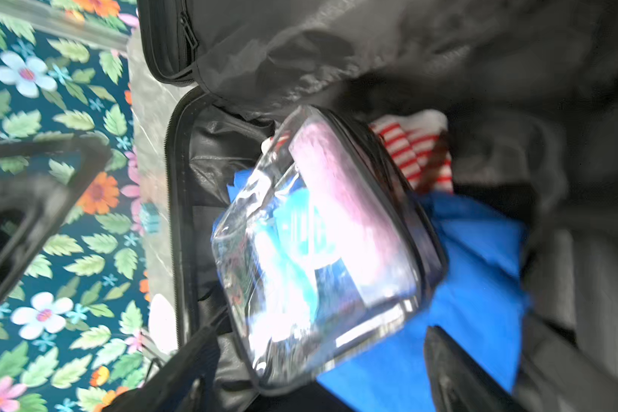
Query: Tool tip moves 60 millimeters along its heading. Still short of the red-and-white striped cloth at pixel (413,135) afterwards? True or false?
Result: True
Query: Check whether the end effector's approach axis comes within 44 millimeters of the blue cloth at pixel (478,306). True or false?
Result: False
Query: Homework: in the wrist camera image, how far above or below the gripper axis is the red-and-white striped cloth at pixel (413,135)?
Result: Up: 42 millimeters
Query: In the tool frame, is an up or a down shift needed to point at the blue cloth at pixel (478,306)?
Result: Down
